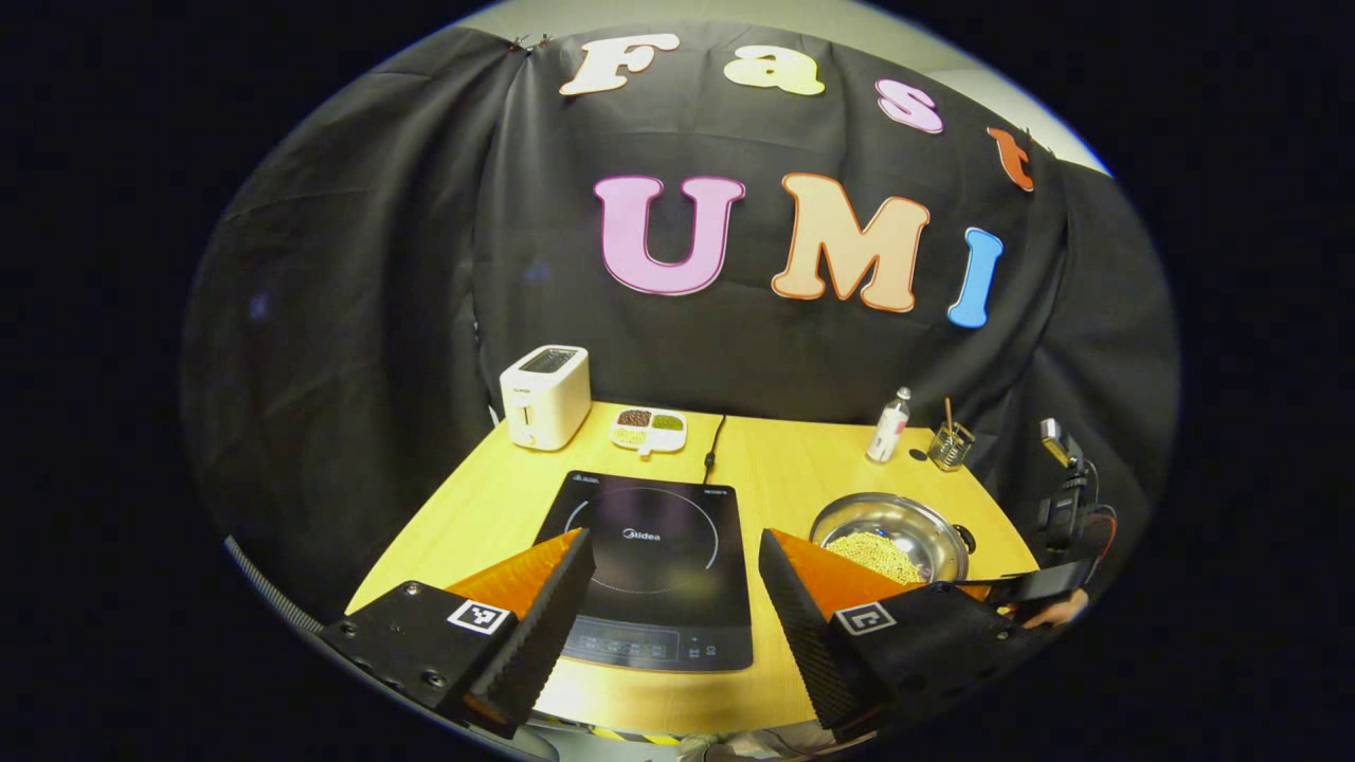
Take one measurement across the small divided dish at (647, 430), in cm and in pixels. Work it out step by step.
Physical size ≈ 16.6 cm
Opposite edges: (610, 432), (686, 432)
Apparent size = 686 - 610 = 76 px
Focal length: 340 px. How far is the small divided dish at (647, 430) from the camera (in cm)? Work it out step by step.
Depth = focal length · physical size / apparent size = 340 · 16.6 / 76 = 74.3 cm
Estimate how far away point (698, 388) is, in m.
0.83
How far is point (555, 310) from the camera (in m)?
0.77
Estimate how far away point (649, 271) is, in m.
0.71
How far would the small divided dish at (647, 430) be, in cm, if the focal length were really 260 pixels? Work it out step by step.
Depth = focal length · physical size / apparent size = 260 · 16.6 / 76 = 56.8 cm
